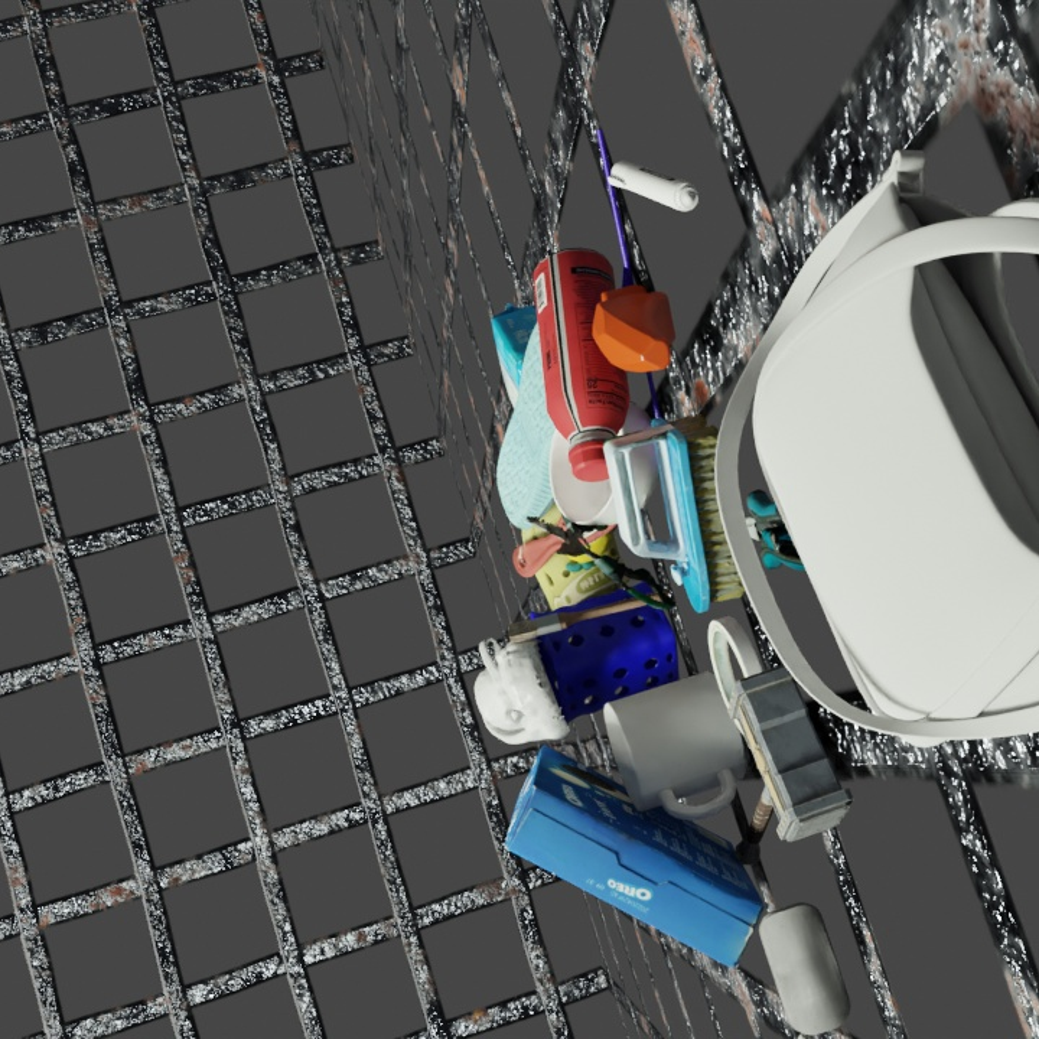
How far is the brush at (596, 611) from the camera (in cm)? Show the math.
Edges: (508, 632), (664, 601)
Actual span parallel to the image plane ≈ 13.7 cm
Span in the image = √((664 − 508)² + (632 − 601)²) = 159 px
Focal length ≈ 1320 px
Depth = focal length × actual span ÷ span in the image = 1320 × 13.7 ÷ 159 = 113.7 cm
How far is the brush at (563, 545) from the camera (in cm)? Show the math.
Edges: (512, 552), (614, 525)
Actual span parallel to the image plane ≈ 9.9 cm
Span in the image = √((614 − 512)² + (552 − 525)²) = 106 px
Depth = focal length × actual span ÷ span in the image = 1320 × 9.9 ÷ 106 = 123.3 cm
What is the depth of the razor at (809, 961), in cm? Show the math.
Edges: (783, 908), (824, 1033)
Actual span parallel to the image plane ≈ 10.0 cm
Span in the image = √((824 − 783)² + (1033 − 908)²) = 132 px
Depth = focal length × actual span ÷ span in the image = 1320 × 10.0 ÷ 132 = 100.0 cm
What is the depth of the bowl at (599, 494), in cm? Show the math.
Edges: (639, 407), (567, 520)
Actual span parallel to the image plane ≈ 10.5 cm
Span in the image = √((639 − 567)² + (520 − 407)²) = 134 px
Depth = focal length × actual span ÷ span in the image = 1320 × 10.5 ÷ 134 = 103.4 cm
